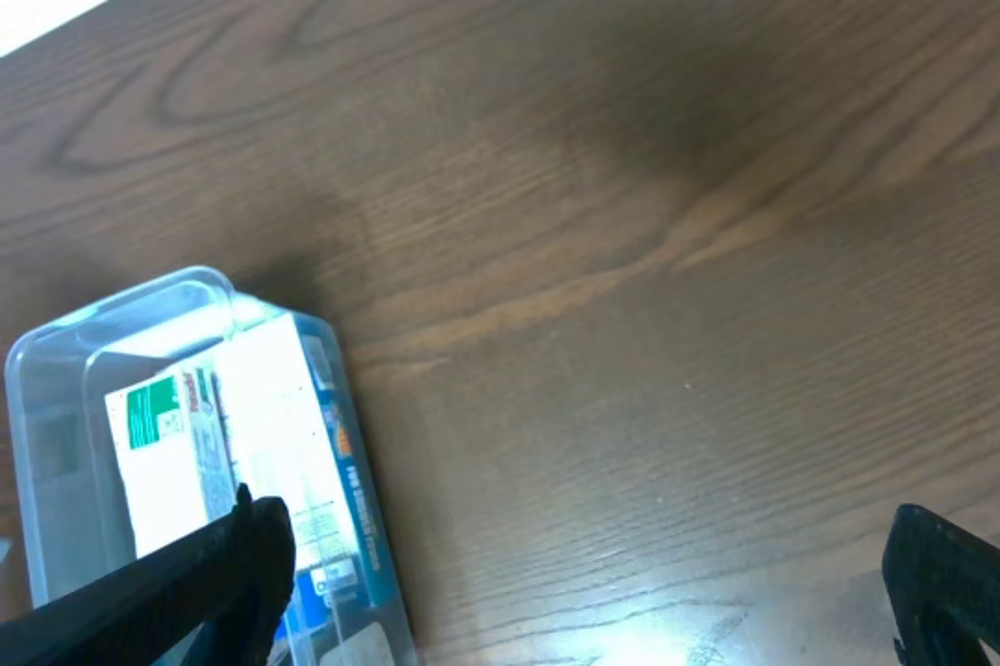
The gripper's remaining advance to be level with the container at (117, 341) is twenty-two centimetres.
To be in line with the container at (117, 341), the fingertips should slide twenty-five centimetres left.
